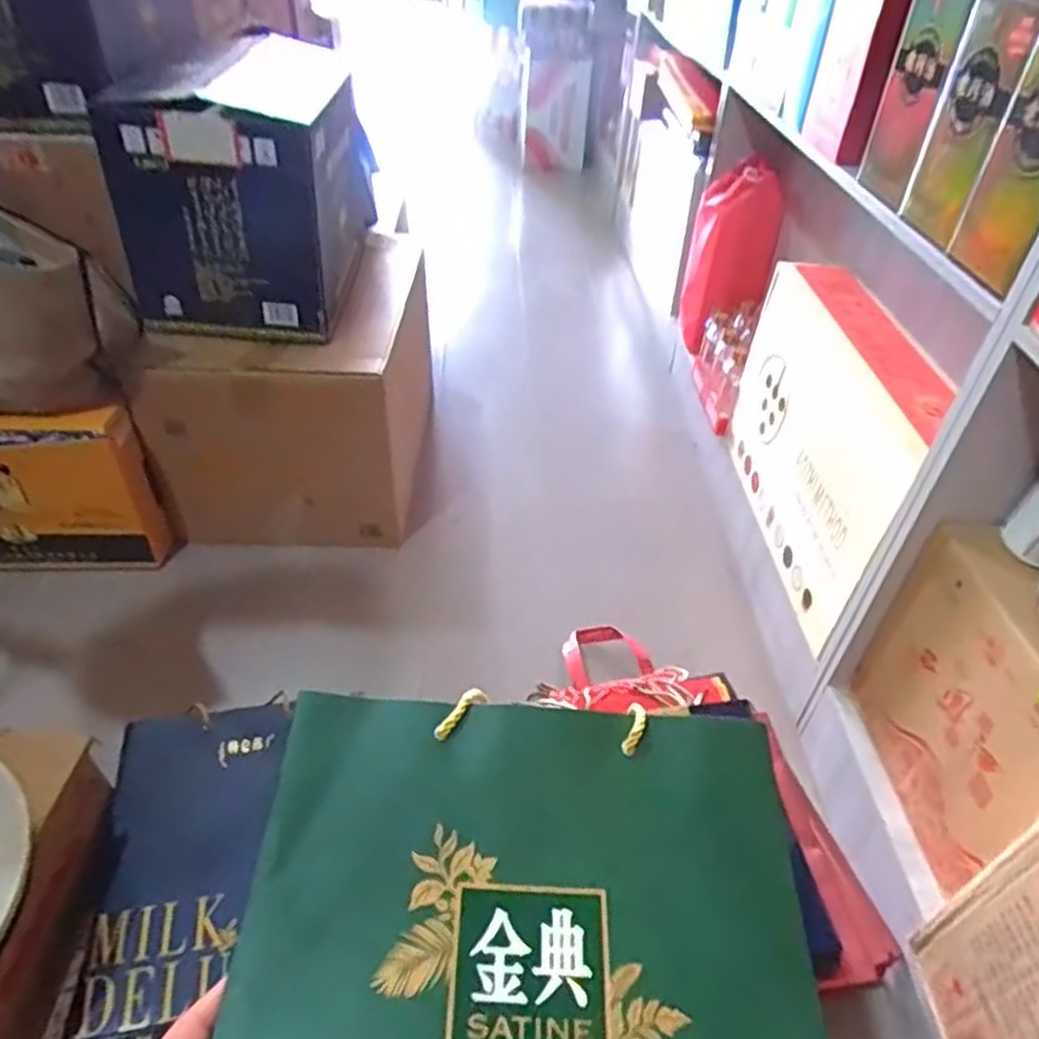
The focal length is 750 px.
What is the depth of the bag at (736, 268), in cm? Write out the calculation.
Opposite edges: (734, 166), (696, 354)
Actual span ≈ 36.8 cm
Span in the image = √((734 - 696)² + (354 - 166)²) = 192 px
Depth = focal length · actual span / span in the image = 750 · 36.8 / 192 = 143.7 cm
